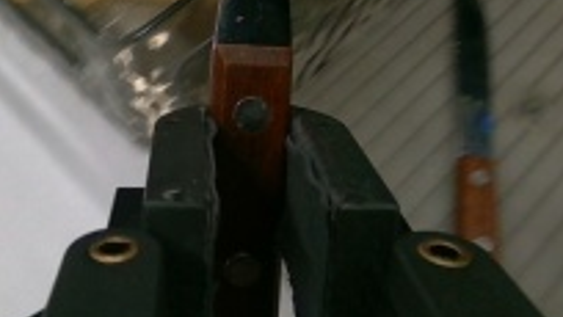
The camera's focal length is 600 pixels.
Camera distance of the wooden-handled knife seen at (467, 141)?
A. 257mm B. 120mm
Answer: A
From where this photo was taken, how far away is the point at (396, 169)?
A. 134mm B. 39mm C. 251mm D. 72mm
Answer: C
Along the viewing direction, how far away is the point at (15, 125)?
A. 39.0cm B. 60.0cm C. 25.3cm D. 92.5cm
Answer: C
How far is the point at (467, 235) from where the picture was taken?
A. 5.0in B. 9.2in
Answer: B
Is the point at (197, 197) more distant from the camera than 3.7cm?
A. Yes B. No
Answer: A
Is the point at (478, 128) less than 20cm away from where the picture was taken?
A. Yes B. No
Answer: B
